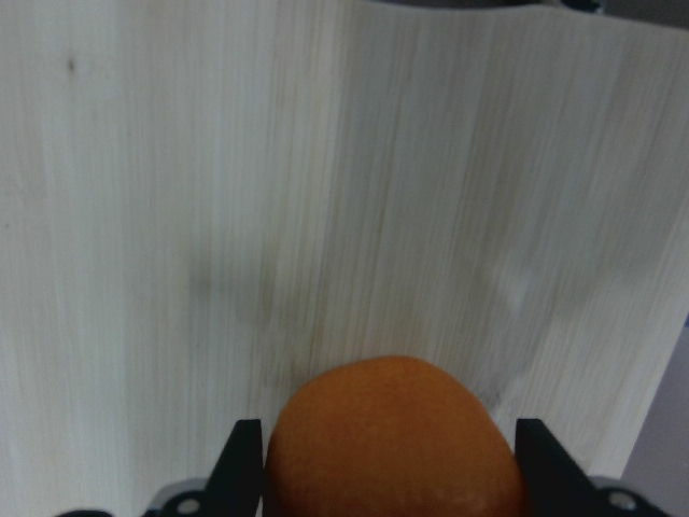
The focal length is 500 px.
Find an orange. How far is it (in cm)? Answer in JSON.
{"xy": [383, 436], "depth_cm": 12.6}
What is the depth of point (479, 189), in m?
0.15
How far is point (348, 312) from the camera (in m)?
0.16
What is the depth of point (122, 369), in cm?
15.7
